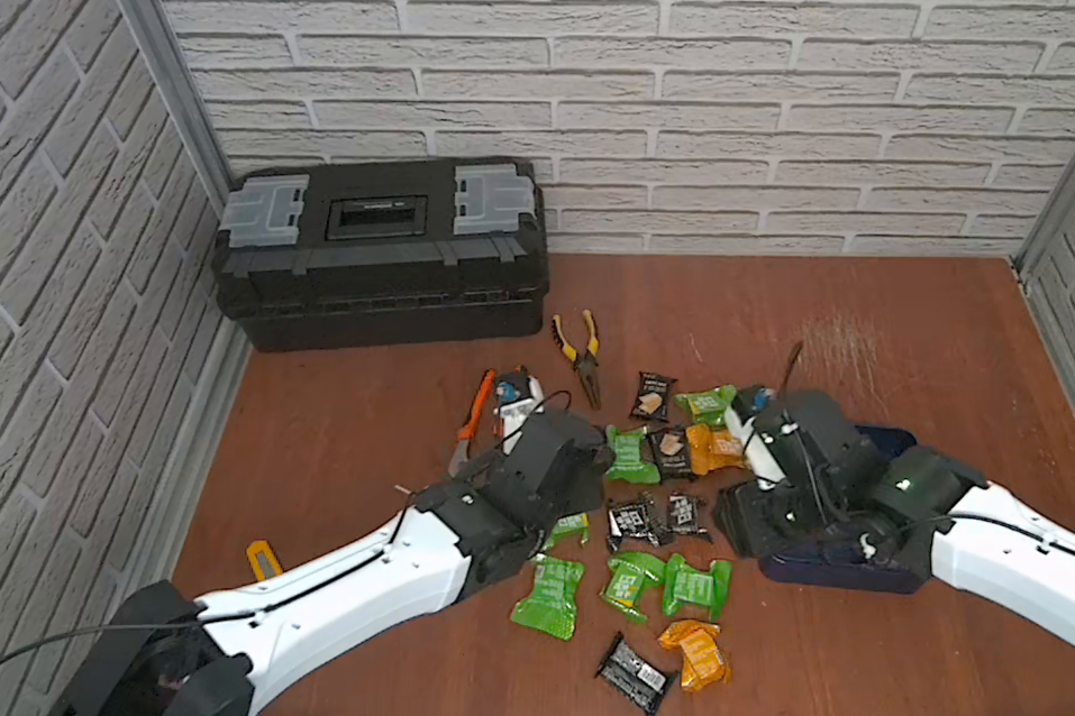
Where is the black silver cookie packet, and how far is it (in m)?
(622, 523), 0.936 m
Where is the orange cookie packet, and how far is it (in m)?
(700, 645), 0.855 m
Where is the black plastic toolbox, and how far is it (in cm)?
(358, 253), 99.4 cm
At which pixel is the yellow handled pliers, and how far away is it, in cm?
(594, 340), 111.6 cm
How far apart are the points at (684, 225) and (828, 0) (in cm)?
38.1
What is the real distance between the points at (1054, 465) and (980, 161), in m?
0.424
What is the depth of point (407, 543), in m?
0.562
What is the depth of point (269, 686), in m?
0.455
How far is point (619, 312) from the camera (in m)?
1.173
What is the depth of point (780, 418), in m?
0.630
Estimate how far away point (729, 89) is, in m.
1.052
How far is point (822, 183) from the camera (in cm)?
116.3
